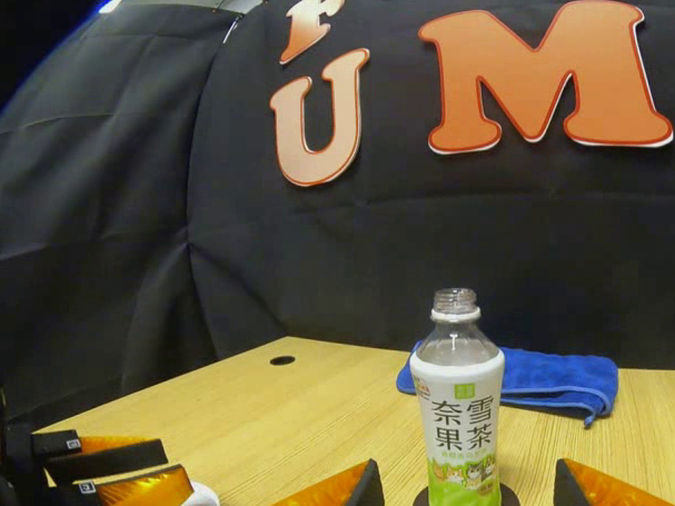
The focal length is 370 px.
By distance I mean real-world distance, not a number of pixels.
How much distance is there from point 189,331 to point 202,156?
1.715 ft

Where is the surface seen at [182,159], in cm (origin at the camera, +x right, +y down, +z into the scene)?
(-45.5, -30.4, 90.0)

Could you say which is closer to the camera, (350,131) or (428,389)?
(428,389)

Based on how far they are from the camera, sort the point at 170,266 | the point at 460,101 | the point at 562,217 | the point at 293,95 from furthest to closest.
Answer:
1. the point at 170,266
2. the point at 293,95
3. the point at 460,101
4. the point at 562,217

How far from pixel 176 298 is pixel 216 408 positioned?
1.613ft

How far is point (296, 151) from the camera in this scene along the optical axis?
2.262 feet

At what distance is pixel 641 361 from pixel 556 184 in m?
0.30

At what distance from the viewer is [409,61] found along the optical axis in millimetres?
496

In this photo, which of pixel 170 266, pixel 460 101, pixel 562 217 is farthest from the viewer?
pixel 170 266

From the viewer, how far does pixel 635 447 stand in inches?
7.50

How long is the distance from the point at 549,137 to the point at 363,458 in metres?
0.47

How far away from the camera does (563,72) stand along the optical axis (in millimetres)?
336

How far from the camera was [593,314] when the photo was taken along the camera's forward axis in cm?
36.0

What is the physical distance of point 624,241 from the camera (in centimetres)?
32.1

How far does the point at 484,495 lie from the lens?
0.535 feet

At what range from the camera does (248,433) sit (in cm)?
38.7

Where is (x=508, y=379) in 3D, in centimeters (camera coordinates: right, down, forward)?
(19.2, 16.5, 34.8)

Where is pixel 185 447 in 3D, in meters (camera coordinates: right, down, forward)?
(-0.223, 0.253, 0.365)

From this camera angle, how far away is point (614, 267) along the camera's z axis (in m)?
0.34

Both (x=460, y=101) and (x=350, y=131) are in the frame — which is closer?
(x=460, y=101)

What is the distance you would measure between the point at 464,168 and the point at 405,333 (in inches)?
12.40

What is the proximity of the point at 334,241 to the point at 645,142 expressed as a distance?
51.8cm
